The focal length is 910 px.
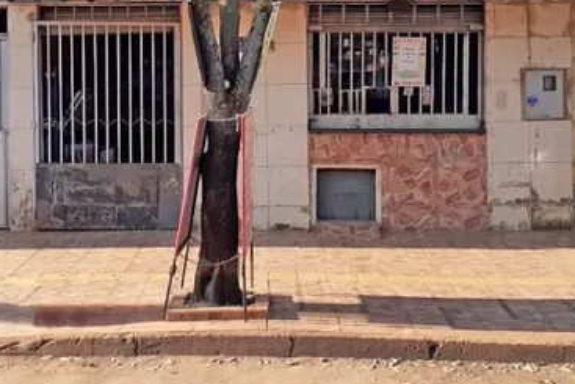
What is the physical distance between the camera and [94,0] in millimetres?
8832

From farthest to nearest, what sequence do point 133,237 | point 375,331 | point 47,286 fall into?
1. point 133,237
2. point 47,286
3. point 375,331

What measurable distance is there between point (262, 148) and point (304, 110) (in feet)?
1.88

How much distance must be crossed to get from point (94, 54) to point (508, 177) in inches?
174

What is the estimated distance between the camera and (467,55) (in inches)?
368

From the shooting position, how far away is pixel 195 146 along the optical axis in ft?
20.3

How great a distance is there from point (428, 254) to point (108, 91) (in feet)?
11.9

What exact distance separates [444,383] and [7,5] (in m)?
6.00

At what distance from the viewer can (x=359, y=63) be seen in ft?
30.5

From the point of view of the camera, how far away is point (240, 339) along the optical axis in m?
5.89

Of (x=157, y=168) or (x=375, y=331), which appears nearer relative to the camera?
(x=375, y=331)

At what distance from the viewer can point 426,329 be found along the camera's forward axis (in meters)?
6.10

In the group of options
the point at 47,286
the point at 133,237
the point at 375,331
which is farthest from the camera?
the point at 133,237

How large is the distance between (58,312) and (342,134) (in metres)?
3.82

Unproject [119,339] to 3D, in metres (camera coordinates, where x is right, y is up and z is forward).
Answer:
(-1.07, -0.93, 5.89)

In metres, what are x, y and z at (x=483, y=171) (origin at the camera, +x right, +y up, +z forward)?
(1.98, 0.22, 9.34)

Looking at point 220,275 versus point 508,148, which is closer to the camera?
point 220,275

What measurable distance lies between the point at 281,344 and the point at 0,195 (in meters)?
4.73

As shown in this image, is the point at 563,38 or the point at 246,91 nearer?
the point at 246,91

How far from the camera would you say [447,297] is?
6.99 meters

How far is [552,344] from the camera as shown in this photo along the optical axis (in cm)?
590

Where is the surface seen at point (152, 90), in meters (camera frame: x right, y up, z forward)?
(-1.40, 1.05, 9.33)

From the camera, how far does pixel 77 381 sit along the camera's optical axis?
17.8ft
